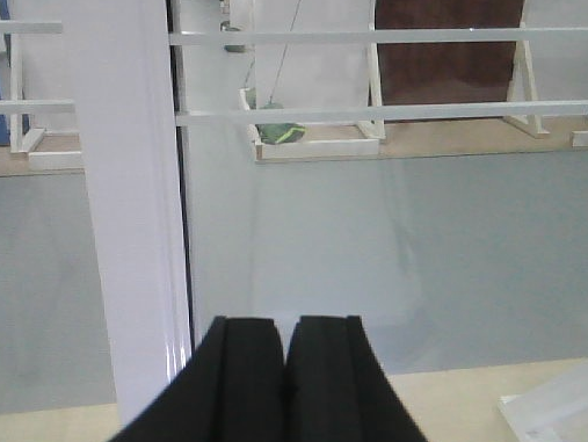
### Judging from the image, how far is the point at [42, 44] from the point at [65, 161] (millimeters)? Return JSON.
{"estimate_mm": 100}

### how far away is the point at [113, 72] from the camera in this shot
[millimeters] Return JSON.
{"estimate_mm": 457}

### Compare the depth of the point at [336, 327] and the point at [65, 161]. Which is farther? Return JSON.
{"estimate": "point at [65, 161]"}

